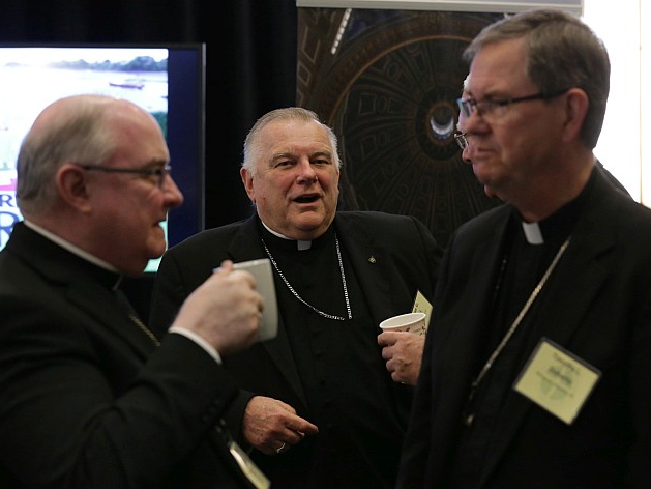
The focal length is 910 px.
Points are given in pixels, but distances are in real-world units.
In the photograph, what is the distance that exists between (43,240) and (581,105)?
42.0 inches

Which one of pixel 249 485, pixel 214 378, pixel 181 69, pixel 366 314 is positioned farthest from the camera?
pixel 181 69

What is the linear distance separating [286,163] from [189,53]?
1.64m

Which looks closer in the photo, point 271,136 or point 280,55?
point 271,136

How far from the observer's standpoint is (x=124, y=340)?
1.67 m

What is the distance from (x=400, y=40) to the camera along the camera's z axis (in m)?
4.43

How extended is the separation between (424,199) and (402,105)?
0.48m

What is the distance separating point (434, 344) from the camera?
2009 mm

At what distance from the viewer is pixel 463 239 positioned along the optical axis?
210cm

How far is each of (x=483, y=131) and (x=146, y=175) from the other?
680 mm

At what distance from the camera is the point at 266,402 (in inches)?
102

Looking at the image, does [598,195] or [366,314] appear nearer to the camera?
[598,195]

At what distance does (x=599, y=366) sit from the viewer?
1.63m

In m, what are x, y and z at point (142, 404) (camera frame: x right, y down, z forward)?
(-0.29, 0.25, 1.45)

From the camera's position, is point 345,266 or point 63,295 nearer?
point 63,295

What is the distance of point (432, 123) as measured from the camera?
176 inches

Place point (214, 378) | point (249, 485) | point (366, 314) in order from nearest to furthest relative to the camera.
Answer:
point (214, 378) → point (249, 485) → point (366, 314)

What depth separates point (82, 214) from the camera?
65.6 inches

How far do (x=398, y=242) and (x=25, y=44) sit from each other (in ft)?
7.72

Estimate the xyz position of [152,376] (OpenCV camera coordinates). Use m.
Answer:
(-0.28, 0.22, 1.49)

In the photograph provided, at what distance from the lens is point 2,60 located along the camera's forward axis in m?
4.39

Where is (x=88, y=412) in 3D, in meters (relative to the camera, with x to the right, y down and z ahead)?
(-0.37, 0.26, 1.43)

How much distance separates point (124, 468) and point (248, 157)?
5.81ft
